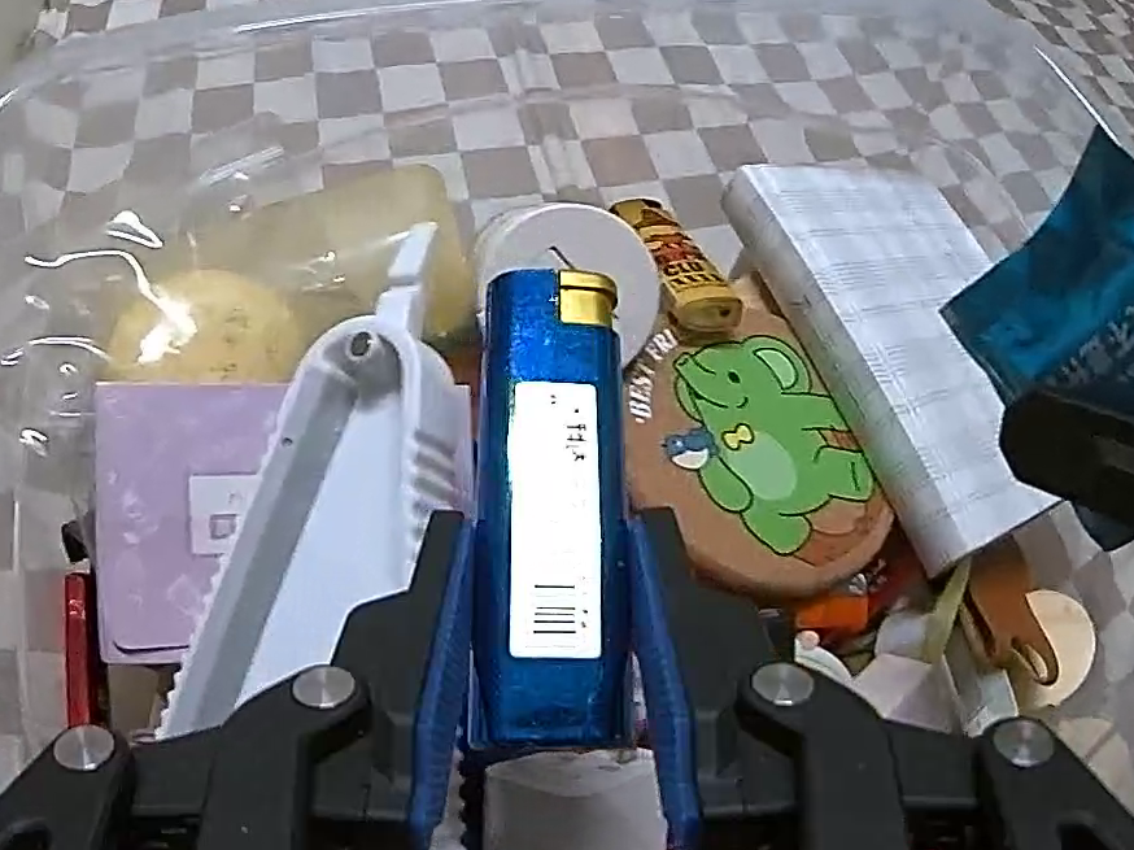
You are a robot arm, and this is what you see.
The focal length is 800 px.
Query: Seen from the camera, in which direction would pushing the blue lighter sideways never bring it nearer to the blue packet located at <1119, 305>: right or left?
[A] left
[B] right
Result: [A] left
Query: Suppose the blue packet located at <1119, 305> and the blue lighter switched positions. On which side of the blue lighter would the blue packet located at <1119, 305> then be, left or right?
[A] left
[B] right
Result: [A] left
